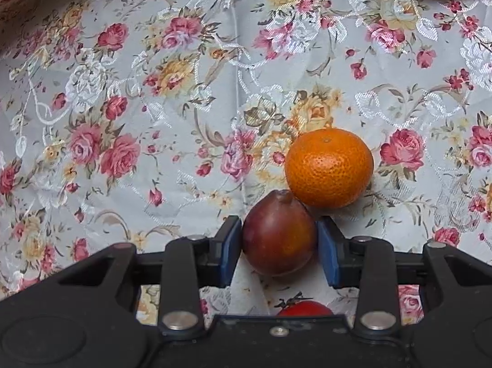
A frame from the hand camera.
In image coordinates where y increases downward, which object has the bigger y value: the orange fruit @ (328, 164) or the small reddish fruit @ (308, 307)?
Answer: The small reddish fruit
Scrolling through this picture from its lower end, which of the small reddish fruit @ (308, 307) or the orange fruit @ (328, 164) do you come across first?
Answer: The small reddish fruit
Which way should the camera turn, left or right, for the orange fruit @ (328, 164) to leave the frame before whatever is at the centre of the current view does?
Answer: Left
